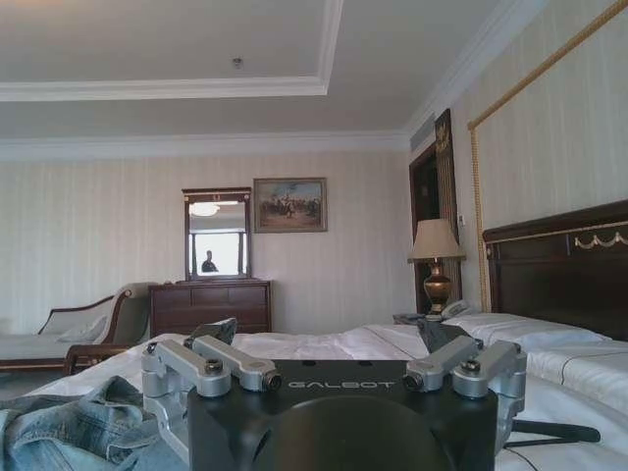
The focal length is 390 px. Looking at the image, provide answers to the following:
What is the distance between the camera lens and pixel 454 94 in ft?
10.14

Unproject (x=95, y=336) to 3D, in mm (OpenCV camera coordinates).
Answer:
(-1917, 889, 3424)

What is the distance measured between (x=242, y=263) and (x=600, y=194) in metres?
3.25

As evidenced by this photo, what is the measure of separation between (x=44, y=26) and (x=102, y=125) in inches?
54.26

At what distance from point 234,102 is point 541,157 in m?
2.53

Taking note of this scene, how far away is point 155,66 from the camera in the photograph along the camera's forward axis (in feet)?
9.91

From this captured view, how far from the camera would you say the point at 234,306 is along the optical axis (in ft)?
12.11

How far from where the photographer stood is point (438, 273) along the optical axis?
2932mm

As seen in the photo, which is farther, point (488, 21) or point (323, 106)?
point (323, 106)

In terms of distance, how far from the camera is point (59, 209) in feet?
13.68

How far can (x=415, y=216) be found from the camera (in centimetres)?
417.9

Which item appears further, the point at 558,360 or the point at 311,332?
the point at 311,332

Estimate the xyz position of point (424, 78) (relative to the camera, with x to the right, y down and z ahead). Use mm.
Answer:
(955, -1321, 3167)

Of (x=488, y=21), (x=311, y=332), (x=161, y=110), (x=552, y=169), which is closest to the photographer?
(x=552, y=169)

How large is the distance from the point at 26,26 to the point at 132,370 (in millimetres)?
2450

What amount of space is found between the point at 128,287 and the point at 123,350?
4.547ft

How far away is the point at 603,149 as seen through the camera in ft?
5.30

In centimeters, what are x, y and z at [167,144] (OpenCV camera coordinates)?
(-158.5, -103.6, 428.3)

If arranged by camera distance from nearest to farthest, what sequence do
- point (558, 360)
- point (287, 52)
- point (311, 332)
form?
1. point (558, 360)
2. point (287, 52)
3. point (311, 332)

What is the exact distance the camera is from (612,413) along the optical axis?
2.428 ft

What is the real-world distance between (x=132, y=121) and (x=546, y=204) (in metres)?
3.61

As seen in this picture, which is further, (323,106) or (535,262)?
(323,106)

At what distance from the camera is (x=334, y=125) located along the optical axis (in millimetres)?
4122
